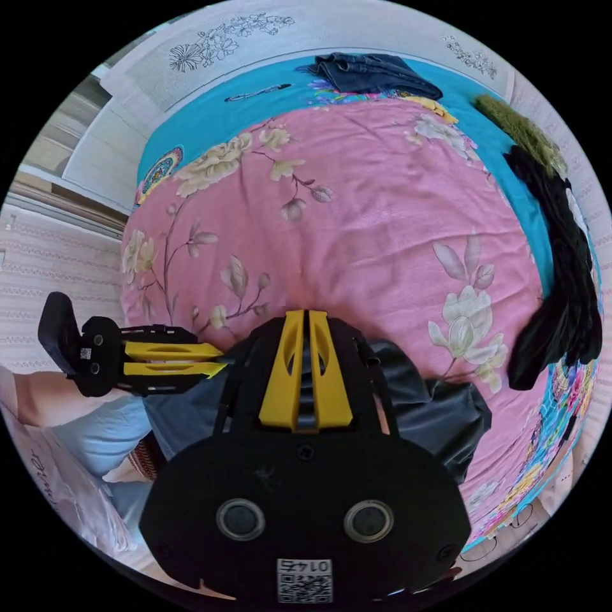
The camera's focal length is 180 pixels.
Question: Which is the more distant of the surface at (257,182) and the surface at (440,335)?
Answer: The surface at (257,182).

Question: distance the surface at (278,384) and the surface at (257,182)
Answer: ~27.4 centimeters.

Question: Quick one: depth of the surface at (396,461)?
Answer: ~3.9 centimeters.

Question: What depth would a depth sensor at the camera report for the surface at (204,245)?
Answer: ~22.7 centimeters.

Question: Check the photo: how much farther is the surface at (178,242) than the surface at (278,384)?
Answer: ~16.4 centimeters.

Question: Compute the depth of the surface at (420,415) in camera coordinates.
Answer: ~17.1 centimeters.

